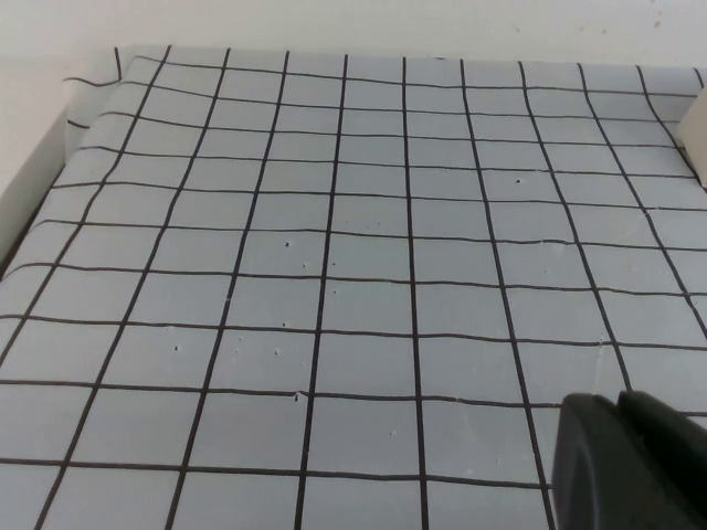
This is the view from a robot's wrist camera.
As the crow flies, point (204, 66) to the pencil case at (698, 133) is 37.5 cm.
In this image, the depth of the pencil case at (698, 133) is roughly 46.5 cm.
Of the two, point (677, 66) and point (694, 308), the farther is point (677, 66).
The segment joining point (48, 225) and point (677, 66) has a length of 52.0 cm.
